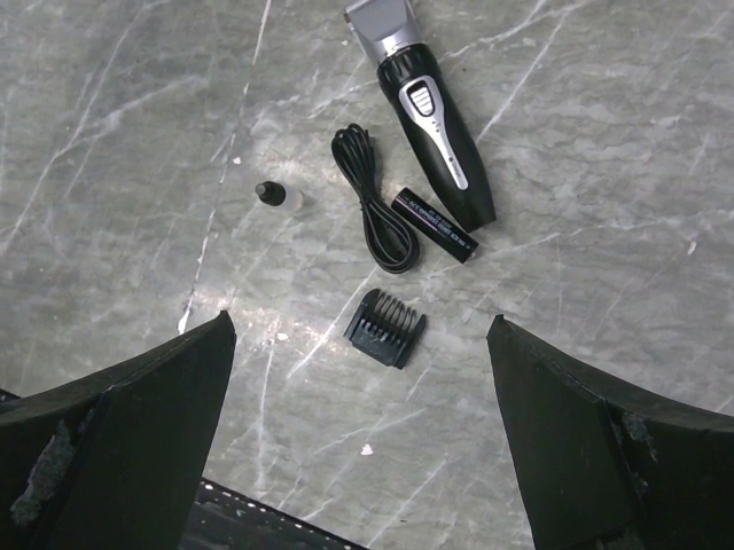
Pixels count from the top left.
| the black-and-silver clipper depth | 28.3 centimetres |
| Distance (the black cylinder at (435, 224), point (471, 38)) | 13.6 centimetres |
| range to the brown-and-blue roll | not in frame |
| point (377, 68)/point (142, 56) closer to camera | point (377, 68) |
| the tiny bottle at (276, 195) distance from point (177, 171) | 11.6 centimetres |
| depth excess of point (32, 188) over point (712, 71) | 10.8 centimetres |
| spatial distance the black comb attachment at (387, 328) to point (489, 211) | 10.7 centimetres |
